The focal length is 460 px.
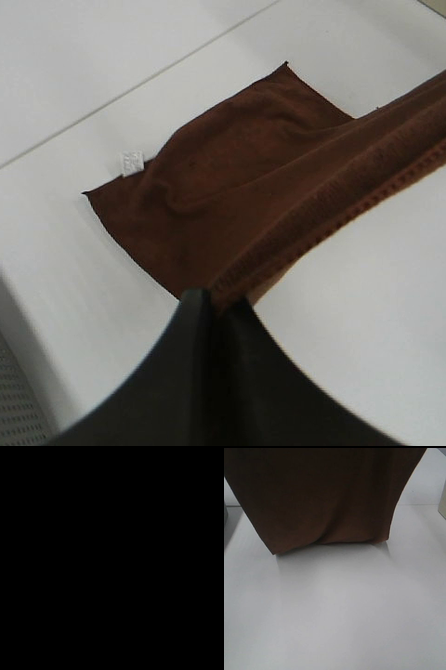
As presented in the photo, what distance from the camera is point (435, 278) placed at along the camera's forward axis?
489 millimetres

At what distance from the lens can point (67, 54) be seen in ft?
1.945

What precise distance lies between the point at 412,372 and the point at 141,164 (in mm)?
353

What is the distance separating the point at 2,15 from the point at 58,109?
0.179 meters

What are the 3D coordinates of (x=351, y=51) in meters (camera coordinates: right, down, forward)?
(0.169, -0.226, 0.603)

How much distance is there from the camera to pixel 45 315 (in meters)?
0.469

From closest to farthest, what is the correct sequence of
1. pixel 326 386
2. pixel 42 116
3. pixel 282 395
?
pixel 282 395, pixel 326 386, pixel 42 116

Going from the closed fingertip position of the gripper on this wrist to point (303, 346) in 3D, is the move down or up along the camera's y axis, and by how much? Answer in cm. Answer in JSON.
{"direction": "down", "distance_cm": 9.6}

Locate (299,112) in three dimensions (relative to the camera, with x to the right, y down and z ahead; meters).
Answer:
(0.090, -0.132, 0.545)

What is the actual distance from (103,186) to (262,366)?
456mm

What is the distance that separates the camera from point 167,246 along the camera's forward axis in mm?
488

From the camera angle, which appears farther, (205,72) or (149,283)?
(205,72)

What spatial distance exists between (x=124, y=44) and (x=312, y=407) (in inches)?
24.04

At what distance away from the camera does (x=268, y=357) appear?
0.281 feet

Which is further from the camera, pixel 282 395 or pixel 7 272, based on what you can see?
pixel 7 272

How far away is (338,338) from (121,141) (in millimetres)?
330

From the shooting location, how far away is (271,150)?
0.531m

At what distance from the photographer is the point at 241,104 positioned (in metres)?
0.543

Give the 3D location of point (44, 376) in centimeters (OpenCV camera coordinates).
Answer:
(-17.2, 14.7, 44.8)

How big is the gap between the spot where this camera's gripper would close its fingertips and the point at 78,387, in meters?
0.374

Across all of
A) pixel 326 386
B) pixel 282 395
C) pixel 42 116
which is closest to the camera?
pixel 282 395

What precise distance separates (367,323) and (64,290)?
12.33 inches

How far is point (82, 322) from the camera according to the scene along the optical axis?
465 mm

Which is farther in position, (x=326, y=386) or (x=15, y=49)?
(x=15, y=49)

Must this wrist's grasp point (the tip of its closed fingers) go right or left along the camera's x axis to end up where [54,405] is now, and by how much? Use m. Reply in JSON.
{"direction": "left", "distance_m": 0.155}

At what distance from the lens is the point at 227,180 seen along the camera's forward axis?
0.515 metres

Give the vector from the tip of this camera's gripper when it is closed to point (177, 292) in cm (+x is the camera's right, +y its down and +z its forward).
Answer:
(-4.2, 4.4, 34.7)
